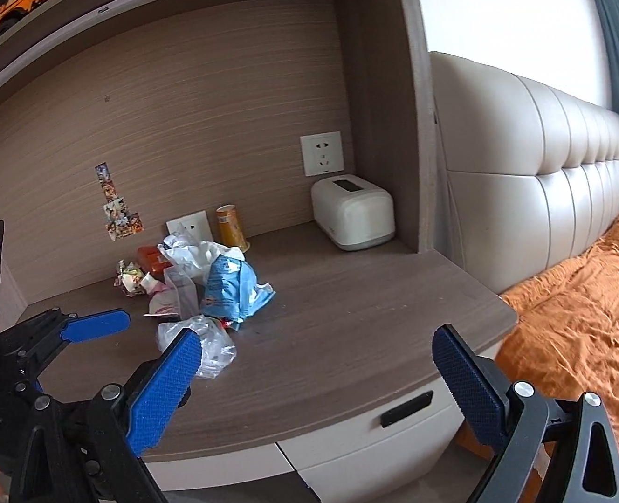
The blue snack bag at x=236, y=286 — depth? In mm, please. About 340 mm
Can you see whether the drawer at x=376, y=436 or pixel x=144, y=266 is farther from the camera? Pixel x=144, y=266
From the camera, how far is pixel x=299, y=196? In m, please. About 0.599 m
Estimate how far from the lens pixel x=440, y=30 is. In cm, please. About 48.4 cm
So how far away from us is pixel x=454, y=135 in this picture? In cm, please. About 53.3 cm
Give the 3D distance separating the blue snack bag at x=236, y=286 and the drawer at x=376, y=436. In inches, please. About 11.0 in
